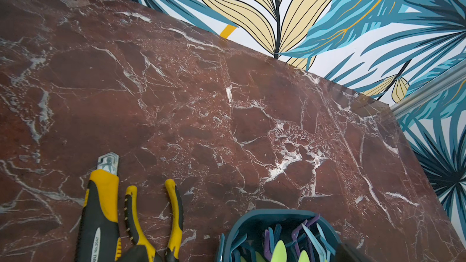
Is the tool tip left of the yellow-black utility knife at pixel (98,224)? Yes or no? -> No
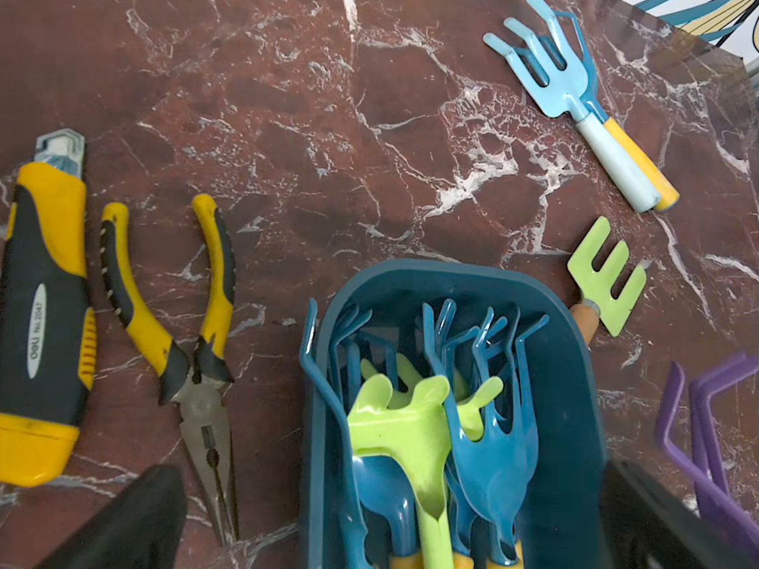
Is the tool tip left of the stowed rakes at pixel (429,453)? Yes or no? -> Yes
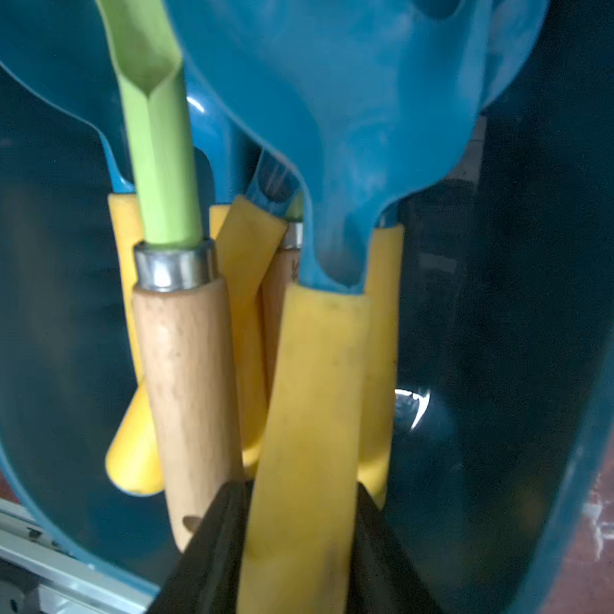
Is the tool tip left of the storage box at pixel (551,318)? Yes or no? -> Yes
